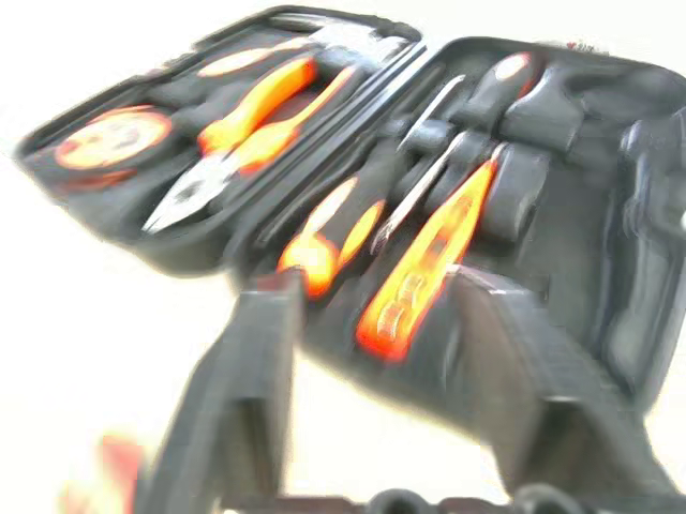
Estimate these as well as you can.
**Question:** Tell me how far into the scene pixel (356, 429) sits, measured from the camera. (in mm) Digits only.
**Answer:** 135

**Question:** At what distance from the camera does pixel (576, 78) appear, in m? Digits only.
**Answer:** 0.235

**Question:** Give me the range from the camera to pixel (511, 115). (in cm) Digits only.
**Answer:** 21.7

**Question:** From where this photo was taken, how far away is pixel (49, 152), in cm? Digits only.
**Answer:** 20.7

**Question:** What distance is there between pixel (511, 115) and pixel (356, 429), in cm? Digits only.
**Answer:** 17.4

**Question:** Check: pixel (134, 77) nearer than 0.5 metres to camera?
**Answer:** yes

